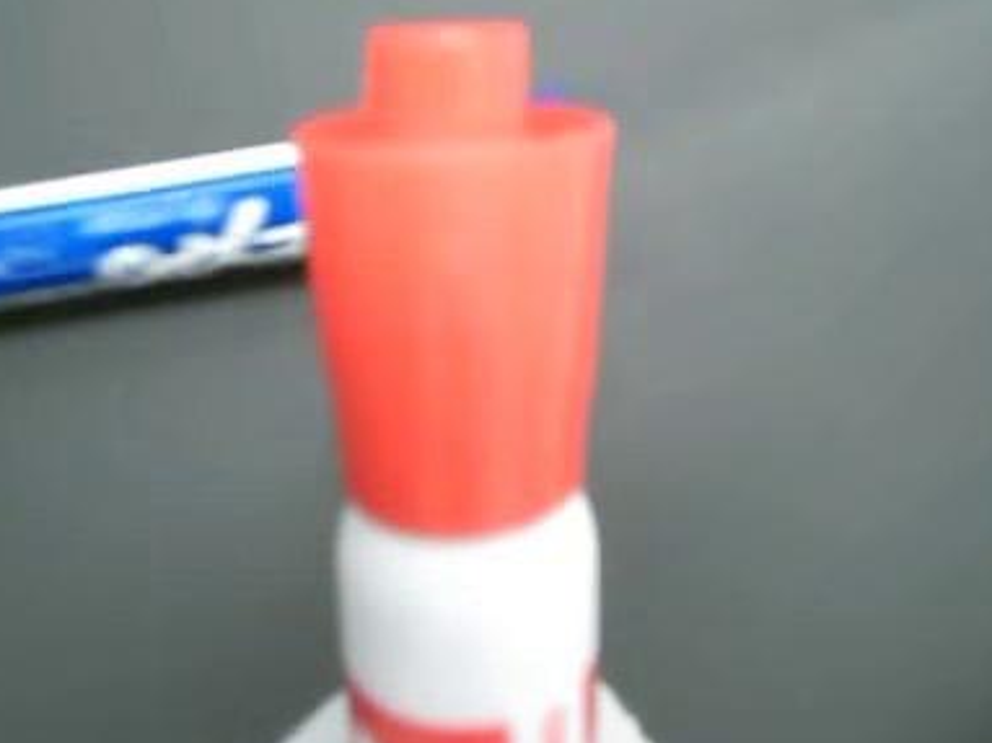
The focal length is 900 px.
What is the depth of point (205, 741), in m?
0.149
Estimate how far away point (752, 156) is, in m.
0.132
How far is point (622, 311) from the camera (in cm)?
13.6
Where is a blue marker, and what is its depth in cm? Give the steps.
Location: (45, 242)
Endpoints: (35, 181), (54, 301)
Size in pixels = √((54 − 35)² + (301 − 181)²) = 121 px
Real size ≈ 1.8 cm
Distance from the camera = focal length × real size / size in pixels = 900 × 1.8 / 121 = 13.4 cm
